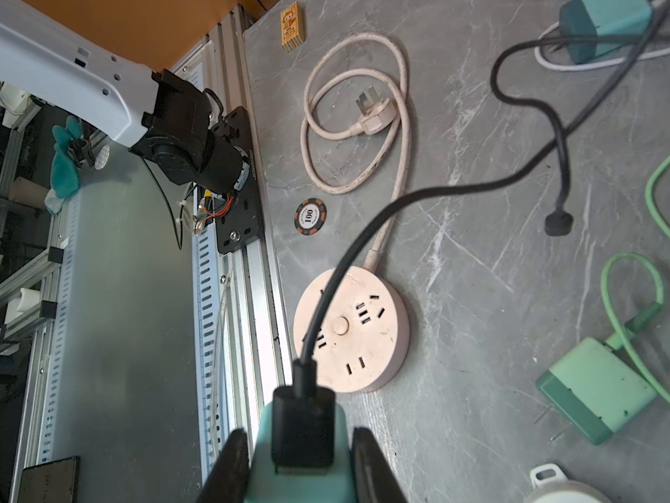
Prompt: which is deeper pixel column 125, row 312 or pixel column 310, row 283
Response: pixel column 125, row 312

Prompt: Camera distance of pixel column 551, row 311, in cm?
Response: 27.0 centimeters

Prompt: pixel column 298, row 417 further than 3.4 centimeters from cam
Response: yes

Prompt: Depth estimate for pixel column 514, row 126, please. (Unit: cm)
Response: 31.6 centimeters

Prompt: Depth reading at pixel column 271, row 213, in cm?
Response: 42.6 centimeters

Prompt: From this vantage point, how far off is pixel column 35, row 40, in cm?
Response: 26.3 centimeters

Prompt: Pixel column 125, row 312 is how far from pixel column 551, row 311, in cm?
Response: 53.4 centimeters

